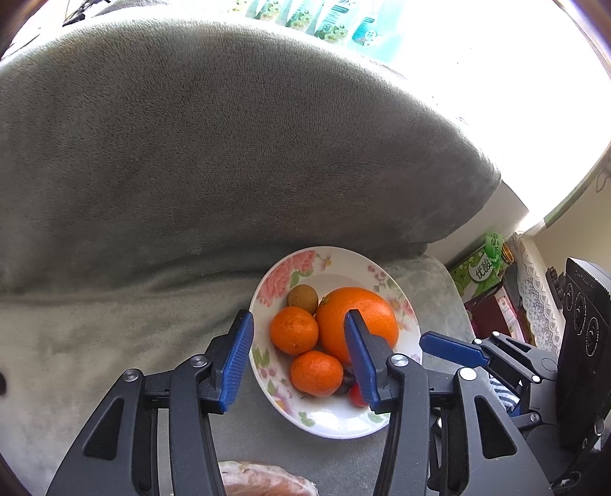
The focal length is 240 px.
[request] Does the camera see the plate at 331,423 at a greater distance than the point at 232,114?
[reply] yes
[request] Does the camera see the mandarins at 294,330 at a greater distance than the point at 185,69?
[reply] yes
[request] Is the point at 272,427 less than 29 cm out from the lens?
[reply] yes
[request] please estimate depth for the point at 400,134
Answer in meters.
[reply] about 0.148 m
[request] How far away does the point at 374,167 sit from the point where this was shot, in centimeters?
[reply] about 17.1 cm
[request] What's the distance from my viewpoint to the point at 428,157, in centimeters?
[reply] about 17.6 cm
